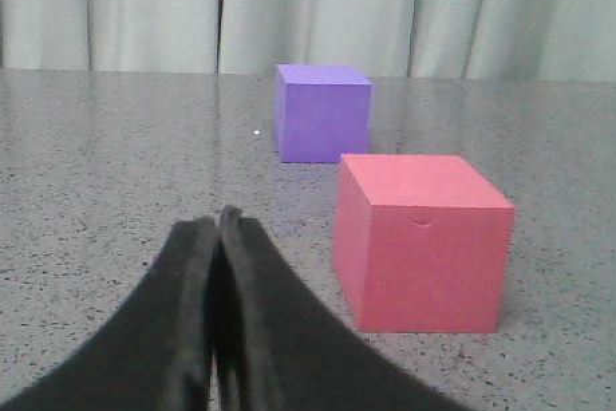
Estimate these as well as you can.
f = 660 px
Judging by the image, how wide do you think the pink-red cube at pixel (421, 221) is? Give it in cm. Digits only.

8.2

distance from camera to the purple cube at pixel (323, 101)? Give it in cm. Digits only.

46.3

what is distance of the pink-red cube at pixel (421, 221) to the camera
Give it in cm. Digits only.

27.3

